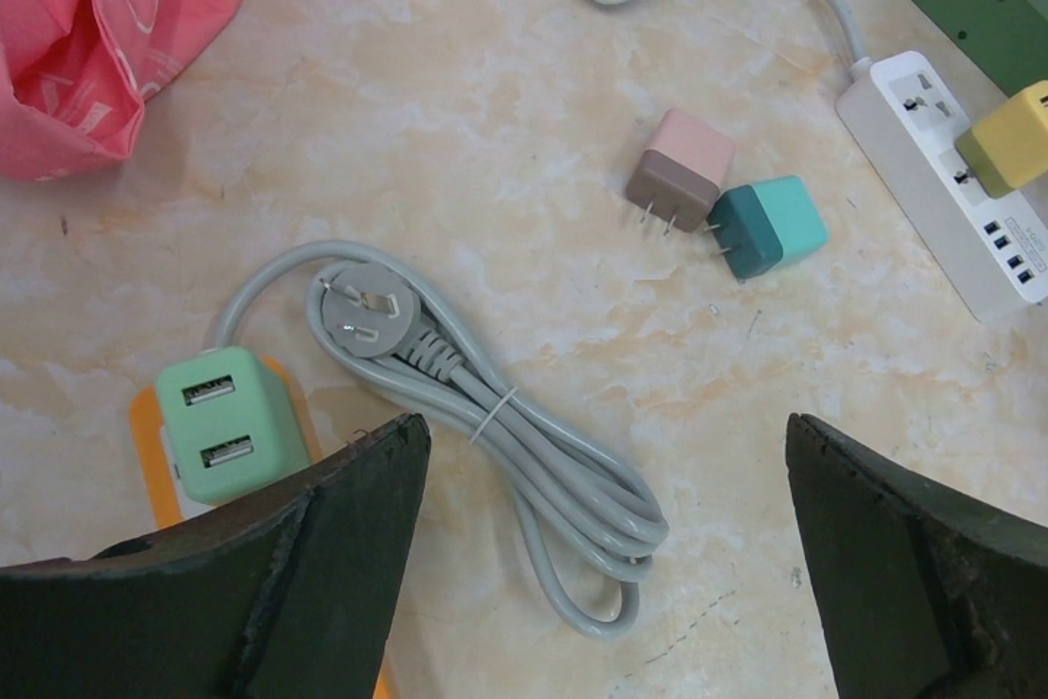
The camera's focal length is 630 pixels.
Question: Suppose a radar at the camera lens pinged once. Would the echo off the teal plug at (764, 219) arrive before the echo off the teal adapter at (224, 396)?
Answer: no

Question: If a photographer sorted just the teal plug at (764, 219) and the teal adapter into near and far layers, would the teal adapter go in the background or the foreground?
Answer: the foreground

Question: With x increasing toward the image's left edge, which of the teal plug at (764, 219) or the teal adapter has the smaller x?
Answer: the teal plug

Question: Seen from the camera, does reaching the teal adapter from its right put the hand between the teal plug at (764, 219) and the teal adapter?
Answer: yes

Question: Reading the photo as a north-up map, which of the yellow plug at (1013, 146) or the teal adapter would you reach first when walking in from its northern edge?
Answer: the yellow plug

